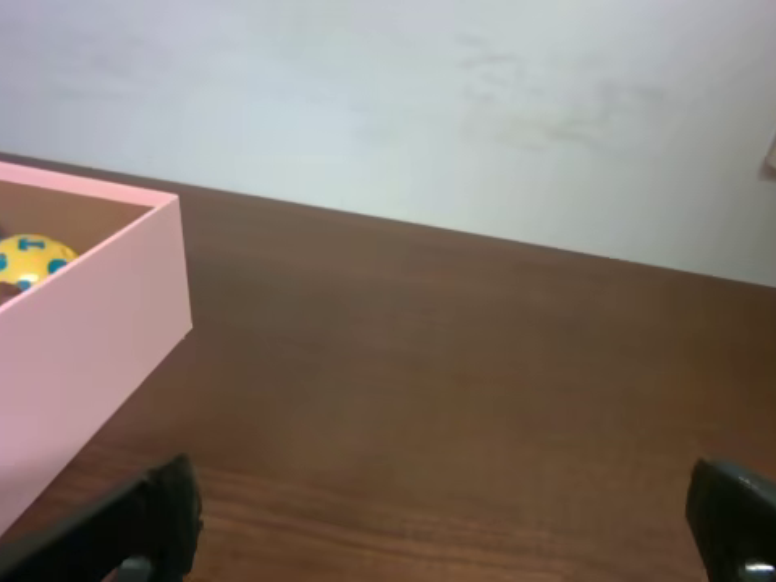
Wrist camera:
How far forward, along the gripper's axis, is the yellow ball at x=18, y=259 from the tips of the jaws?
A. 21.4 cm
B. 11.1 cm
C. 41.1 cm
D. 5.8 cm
A
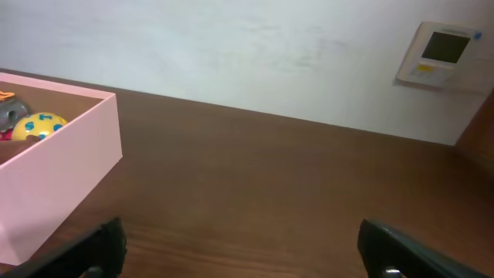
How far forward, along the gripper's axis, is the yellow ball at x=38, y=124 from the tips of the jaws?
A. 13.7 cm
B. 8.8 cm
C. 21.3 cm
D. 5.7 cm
C
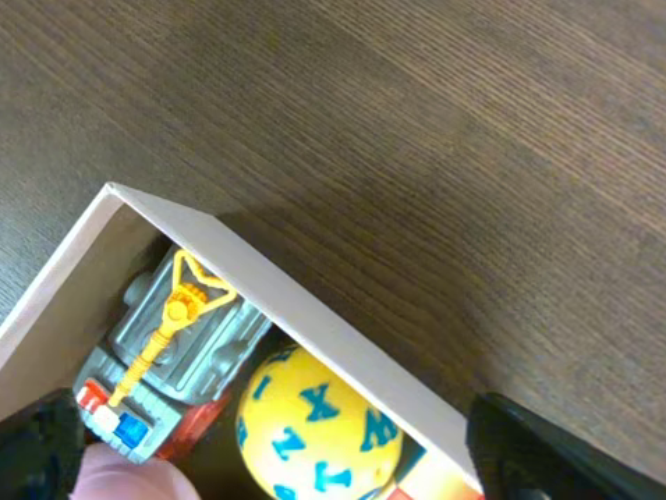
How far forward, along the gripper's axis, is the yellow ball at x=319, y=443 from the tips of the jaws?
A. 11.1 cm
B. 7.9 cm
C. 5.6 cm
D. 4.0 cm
D
